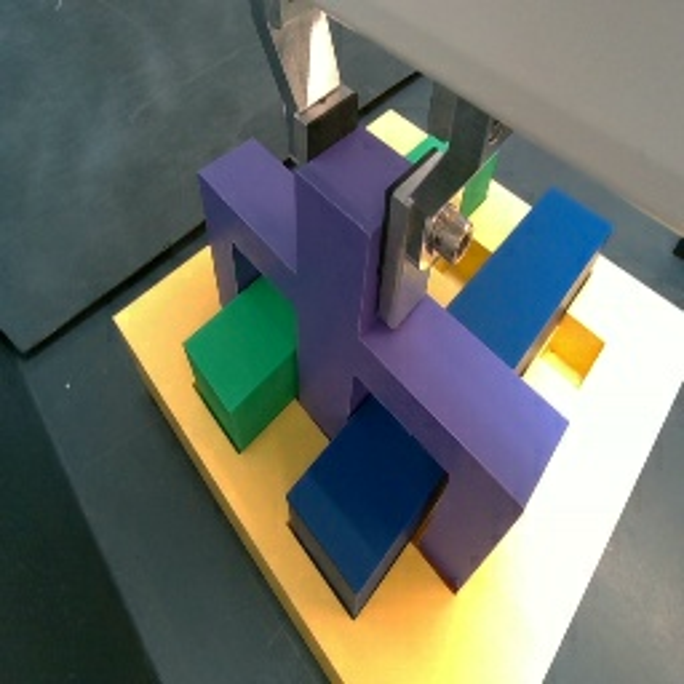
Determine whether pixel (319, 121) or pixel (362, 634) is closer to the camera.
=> pixel (319, 121)
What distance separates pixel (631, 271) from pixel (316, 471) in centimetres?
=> about 29.7 centimeters
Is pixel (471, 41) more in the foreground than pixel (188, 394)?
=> yes
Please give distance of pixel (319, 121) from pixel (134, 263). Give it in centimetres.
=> about 23.1 centimeters
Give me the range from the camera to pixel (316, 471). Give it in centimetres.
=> about 15.9 centimeters
